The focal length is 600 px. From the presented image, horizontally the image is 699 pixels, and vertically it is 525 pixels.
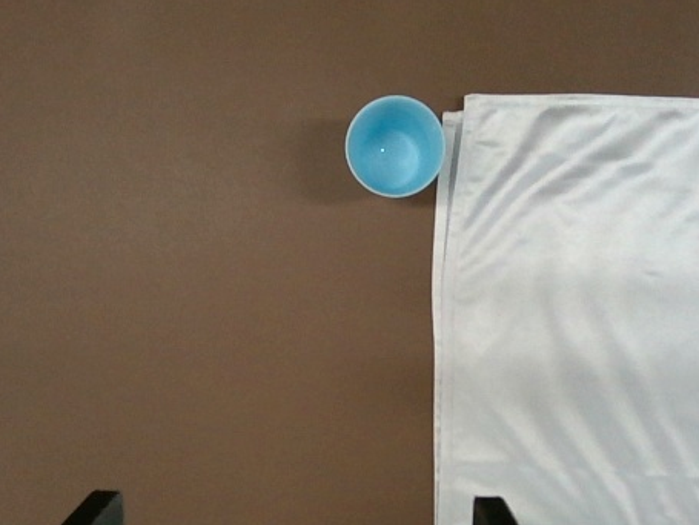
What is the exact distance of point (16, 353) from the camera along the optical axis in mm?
555

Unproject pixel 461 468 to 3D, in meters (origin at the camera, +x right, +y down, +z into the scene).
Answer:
(0.106, 0.195, 0.552)

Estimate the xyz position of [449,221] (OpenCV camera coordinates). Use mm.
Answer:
(90, -36, 546)

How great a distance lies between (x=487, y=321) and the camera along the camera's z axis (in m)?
0.55

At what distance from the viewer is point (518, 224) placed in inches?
21.40

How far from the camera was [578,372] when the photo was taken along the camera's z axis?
21.57 inches

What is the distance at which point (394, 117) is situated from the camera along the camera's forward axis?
1.641 feet

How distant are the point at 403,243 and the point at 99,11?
34.7cm

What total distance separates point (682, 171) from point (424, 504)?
38.4cm

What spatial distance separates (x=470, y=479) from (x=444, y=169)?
11.42 inches

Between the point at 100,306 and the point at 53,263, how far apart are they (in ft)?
0.20

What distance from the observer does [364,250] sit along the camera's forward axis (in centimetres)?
54.9

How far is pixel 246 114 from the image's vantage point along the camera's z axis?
547 millimetres

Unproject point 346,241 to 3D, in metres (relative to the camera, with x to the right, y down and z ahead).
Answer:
(-0.003, -0.018, 0.549)

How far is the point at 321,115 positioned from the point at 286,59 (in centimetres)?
6.0

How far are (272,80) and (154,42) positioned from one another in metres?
0.11

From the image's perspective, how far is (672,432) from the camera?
1.797 feet

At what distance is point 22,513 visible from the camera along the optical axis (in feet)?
1.83
